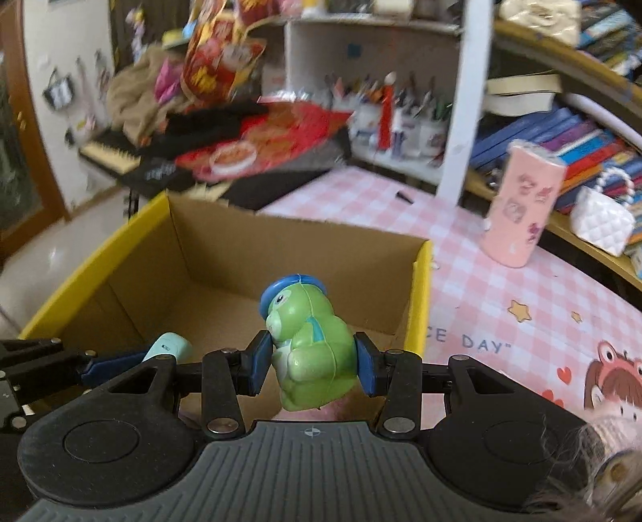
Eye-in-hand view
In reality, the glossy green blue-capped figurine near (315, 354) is 34mm wide.
